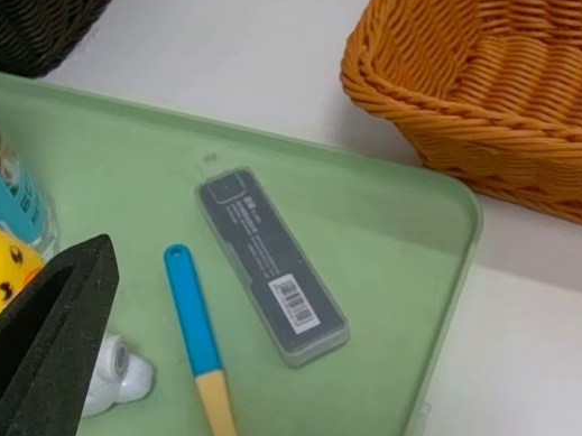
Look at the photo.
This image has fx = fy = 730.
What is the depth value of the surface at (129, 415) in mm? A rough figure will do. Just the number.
350

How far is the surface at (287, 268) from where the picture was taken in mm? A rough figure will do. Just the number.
374

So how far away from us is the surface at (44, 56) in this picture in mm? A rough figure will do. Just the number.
509

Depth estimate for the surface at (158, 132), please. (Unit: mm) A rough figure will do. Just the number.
468

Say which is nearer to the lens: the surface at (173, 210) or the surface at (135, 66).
surface at (173, 210)

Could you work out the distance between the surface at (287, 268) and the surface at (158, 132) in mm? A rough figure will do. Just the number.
147

